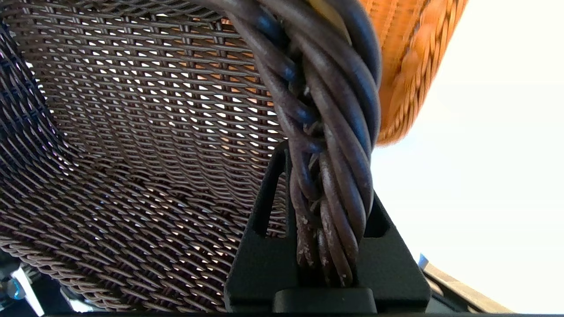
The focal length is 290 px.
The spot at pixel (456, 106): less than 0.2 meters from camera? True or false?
False.
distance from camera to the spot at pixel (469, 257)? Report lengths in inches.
14.0 inches.
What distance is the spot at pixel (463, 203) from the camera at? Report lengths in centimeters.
33.6 centimeters.
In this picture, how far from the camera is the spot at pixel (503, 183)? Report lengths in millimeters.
307 millimeters.
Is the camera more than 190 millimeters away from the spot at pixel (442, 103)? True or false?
True.
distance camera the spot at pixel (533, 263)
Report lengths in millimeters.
317 millimeters.
